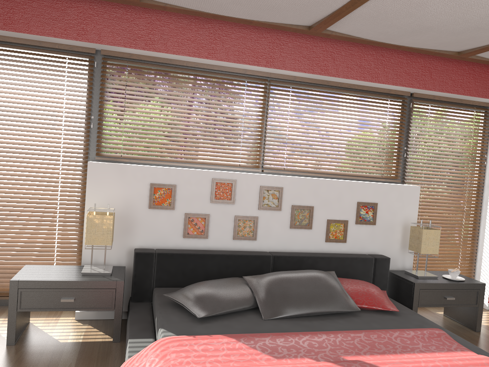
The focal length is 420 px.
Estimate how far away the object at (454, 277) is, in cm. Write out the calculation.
Opposite edges: (442, 276), (464, 279)
Real size ≈ 20.0 cm
Apparent size = √((464 - 442)² + (279 - 276)²) = 22 px
Distance = focal length · real size / apparent size = 420 · 20.0 / 22 = 381.8 cm
